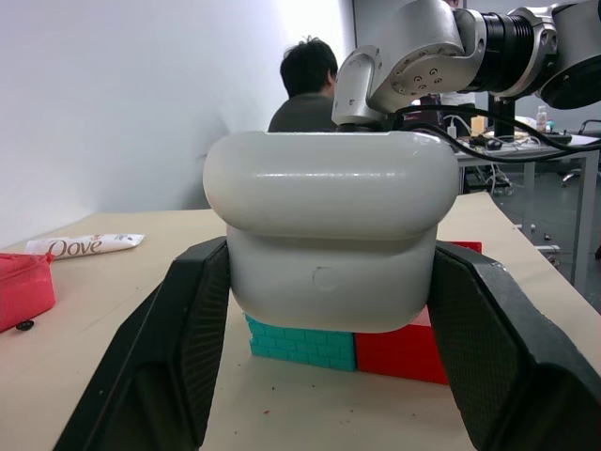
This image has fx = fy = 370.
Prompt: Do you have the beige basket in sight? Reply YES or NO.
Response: NO

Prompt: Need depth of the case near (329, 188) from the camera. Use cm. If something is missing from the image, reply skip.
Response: 7.5 centimetres

